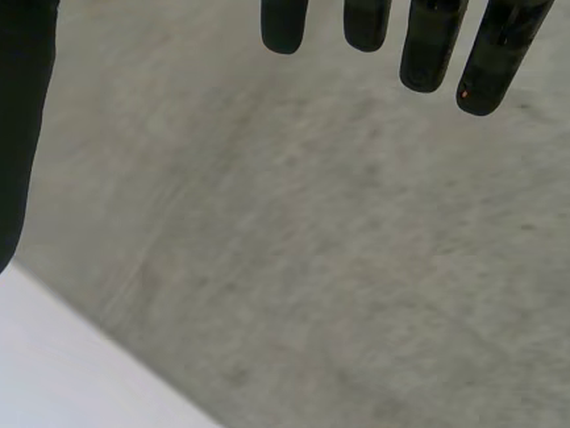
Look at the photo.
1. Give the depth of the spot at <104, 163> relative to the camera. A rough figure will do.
74 cm
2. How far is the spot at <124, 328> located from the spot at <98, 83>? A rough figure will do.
35 cm
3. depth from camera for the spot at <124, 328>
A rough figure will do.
73 cm
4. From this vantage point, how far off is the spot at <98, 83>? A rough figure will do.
74 cm
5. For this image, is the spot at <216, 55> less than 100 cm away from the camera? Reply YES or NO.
YES
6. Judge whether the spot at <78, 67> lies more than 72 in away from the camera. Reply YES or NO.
NO
